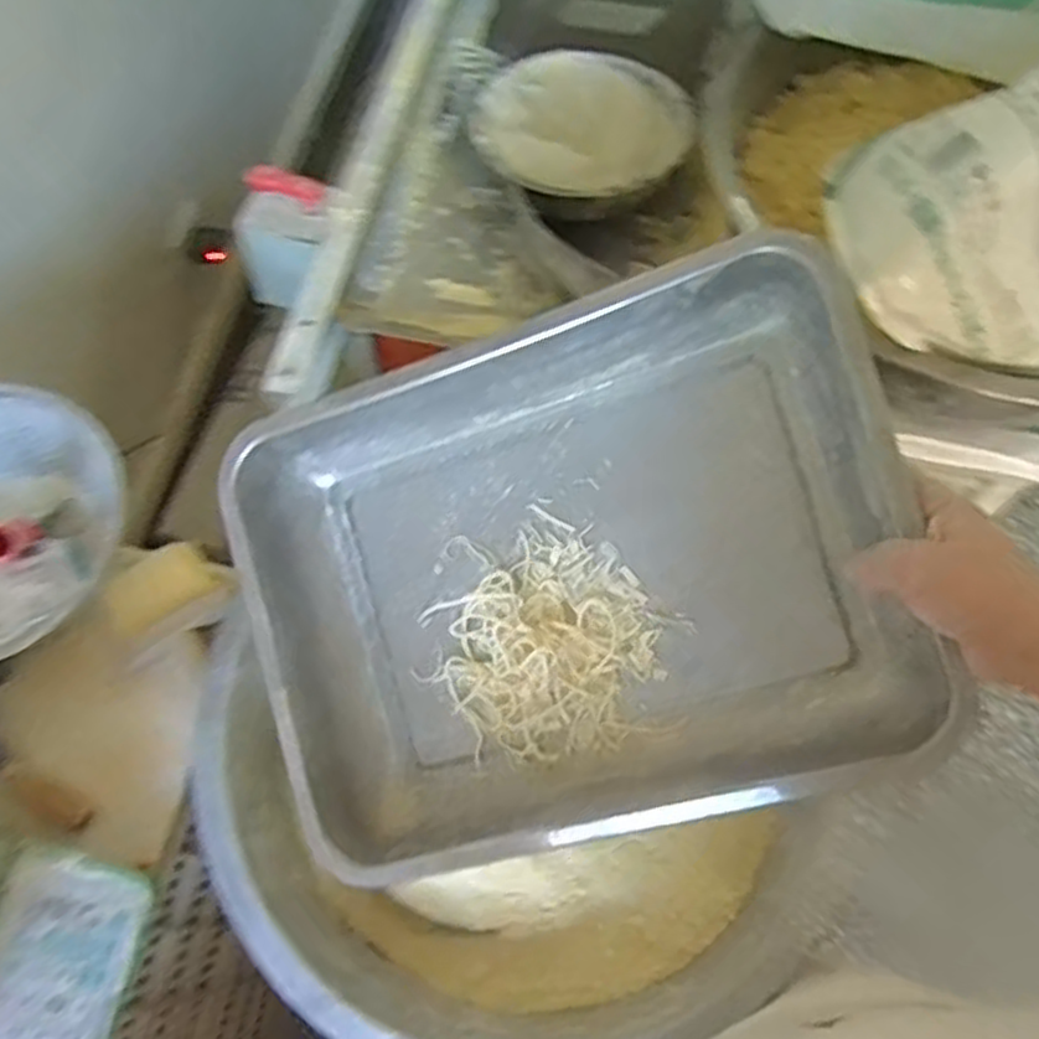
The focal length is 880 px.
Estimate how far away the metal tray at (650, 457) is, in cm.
51.8
